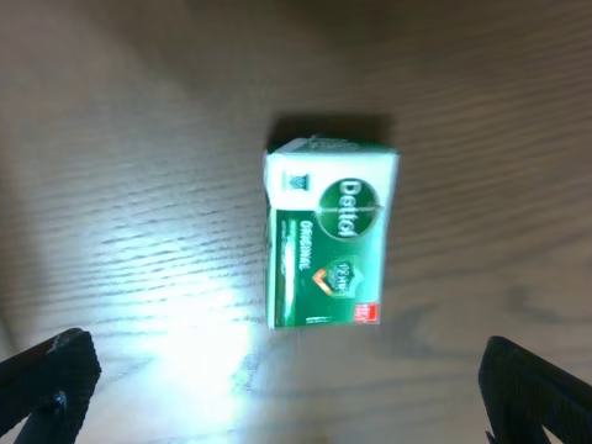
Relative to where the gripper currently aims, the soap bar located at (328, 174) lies 1.9 cm to the right and 1.8 cm up.
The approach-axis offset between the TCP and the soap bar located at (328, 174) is 9.1 cm.
